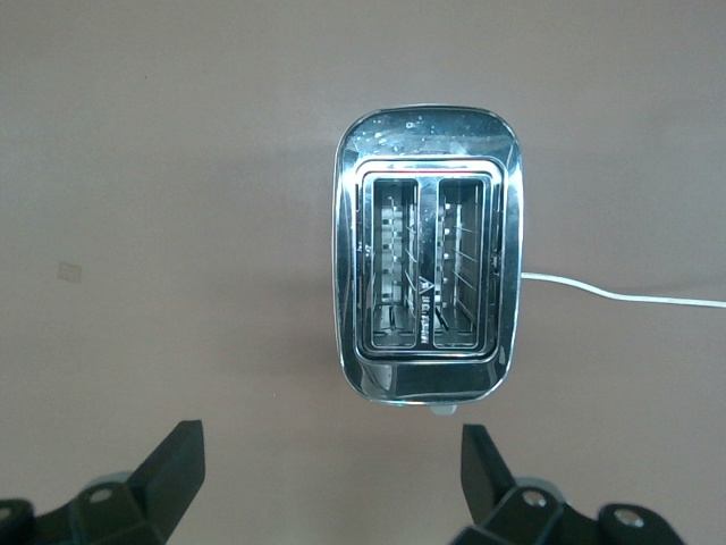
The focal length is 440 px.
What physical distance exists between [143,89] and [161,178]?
0.348ft

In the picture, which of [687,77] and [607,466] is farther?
[607,466]

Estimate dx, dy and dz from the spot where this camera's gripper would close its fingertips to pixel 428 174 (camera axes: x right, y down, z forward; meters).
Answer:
(0.060, -0.139, 0.184)

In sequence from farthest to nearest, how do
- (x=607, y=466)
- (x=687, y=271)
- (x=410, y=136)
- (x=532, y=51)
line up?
(x=607, y=466) → (x=687, y=271) → (x=532, y=51) → (x=410, y=136)

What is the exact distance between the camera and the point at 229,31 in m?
0.506

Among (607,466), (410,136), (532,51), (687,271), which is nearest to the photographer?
(410,136)

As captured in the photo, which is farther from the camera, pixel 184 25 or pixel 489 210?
pixel 184 25

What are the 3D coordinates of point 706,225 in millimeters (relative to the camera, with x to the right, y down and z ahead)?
(411, -59, 526)

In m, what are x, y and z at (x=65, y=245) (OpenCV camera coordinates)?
(-0.377, -0.036, 0.546)

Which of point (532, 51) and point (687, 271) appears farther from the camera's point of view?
point (687, 271)

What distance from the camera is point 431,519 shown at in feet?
1.945

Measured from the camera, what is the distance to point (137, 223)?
21.26 inches

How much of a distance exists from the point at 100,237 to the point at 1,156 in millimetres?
151

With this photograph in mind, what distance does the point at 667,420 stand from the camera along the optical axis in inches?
22.17

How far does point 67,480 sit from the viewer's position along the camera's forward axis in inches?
23.37

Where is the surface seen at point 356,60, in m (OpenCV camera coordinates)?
(-0.011, -0.248, 0.507)

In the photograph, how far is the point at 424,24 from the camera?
500 millimetres

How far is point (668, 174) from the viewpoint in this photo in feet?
1.700

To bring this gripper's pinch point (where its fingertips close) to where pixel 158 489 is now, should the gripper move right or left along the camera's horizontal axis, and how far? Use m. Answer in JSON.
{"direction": "left", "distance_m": 0.045}

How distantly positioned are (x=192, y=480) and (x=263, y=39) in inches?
19.79

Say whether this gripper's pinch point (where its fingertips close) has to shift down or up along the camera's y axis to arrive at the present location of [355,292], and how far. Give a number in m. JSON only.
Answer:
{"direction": "up", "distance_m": 0.045}

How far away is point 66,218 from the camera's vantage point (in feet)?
1.774

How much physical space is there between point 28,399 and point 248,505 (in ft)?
1.065

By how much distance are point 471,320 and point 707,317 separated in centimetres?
35.5

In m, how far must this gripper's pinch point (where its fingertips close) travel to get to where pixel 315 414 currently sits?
0.431

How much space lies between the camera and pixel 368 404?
57.0cm

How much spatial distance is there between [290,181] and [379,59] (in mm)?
174
